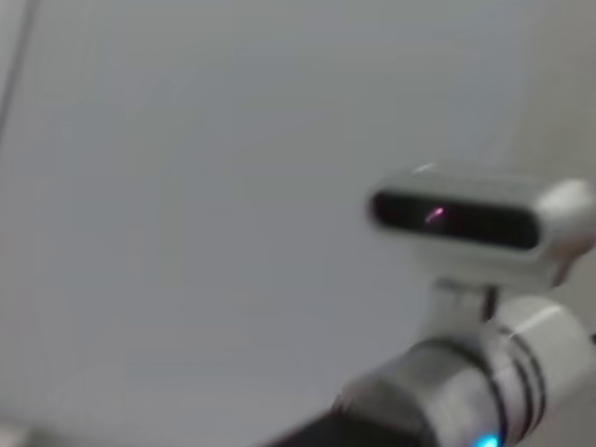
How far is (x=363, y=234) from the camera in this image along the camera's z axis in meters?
0.782

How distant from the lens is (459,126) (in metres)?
0.768

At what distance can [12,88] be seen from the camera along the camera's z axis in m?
0.825

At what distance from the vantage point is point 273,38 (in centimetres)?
79.0

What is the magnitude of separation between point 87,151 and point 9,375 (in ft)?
0.610

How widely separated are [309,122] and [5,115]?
243mm

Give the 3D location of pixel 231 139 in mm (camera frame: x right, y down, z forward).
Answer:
(-52, -65, 797)

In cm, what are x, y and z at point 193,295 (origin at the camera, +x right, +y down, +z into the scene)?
(-8.0, 5.5, 80.6)

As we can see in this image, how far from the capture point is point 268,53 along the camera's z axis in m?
0.791

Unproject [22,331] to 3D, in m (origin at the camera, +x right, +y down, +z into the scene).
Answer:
(-0.216, 0.084, 0.829)

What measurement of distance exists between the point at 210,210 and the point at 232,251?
0.036 metres

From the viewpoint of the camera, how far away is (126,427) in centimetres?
81.8

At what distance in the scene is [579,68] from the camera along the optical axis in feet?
5.226

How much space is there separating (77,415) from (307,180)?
0.844 ft

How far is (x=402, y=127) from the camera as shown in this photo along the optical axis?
2.544ft

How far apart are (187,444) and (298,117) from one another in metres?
0.266

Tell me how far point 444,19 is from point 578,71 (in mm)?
884

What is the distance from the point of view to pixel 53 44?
819 millimetres
